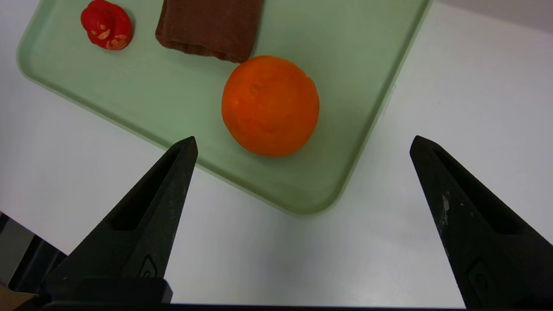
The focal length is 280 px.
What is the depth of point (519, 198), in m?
0.22
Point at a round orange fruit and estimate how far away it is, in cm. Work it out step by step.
Pixel: (271, 104)
Edge pixels: (262, 155), (278, 57)
Span in the image = sqrt((278 - 262)^2 + (155 - 57)^2) = 99 px
Actual span ≈ 7.2 cm
Depth = focal length * actual span / span in the image = 280 * 7.2 / 99 = 20.4 cm
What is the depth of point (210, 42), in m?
0.23
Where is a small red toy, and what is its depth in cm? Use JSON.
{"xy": [107, 25], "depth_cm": 26.7}
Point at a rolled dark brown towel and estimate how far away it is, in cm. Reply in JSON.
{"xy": [210, 26], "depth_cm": 22.5}
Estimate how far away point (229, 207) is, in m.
0.26
